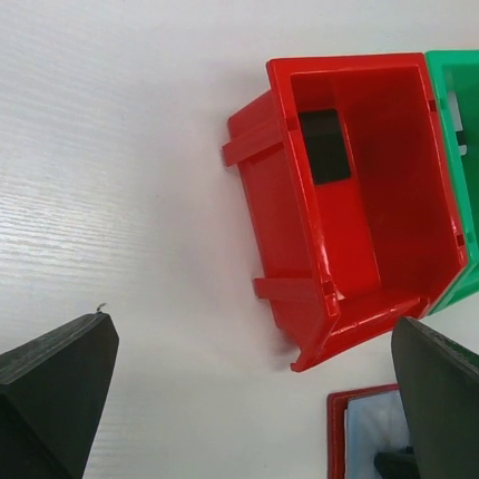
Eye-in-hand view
<question>Before grasping, the arm should get the red plastic bin seen at 334,148 into the image centre. Should the camera yaw left or right?</question>
<answer>right</answer>
<question>The red plastic bin seen at 334,148 would fall on which page of a book spread, right or left, if the image is printed as-is?</question>
<answer>right</answer>
